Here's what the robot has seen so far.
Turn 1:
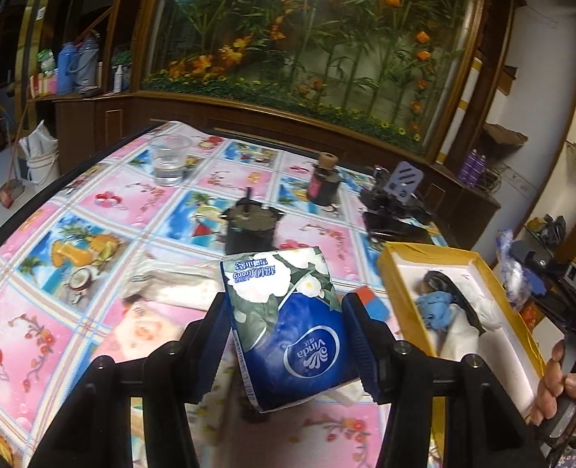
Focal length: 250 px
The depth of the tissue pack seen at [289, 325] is 104 mm.
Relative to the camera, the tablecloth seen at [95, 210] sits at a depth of 291 mm.
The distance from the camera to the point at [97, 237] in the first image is 261 mm.
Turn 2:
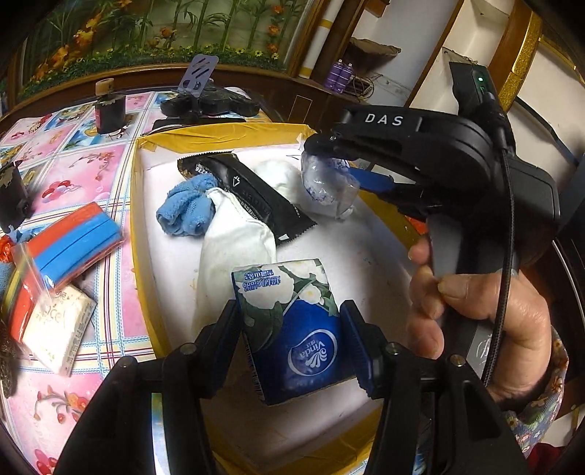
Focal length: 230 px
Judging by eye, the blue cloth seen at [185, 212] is 151 mm from the camera.
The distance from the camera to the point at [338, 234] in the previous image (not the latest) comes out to 409 mm.
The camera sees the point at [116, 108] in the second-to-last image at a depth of 1089 mm.
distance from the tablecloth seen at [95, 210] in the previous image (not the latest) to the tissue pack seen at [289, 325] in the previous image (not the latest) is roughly 346 mm
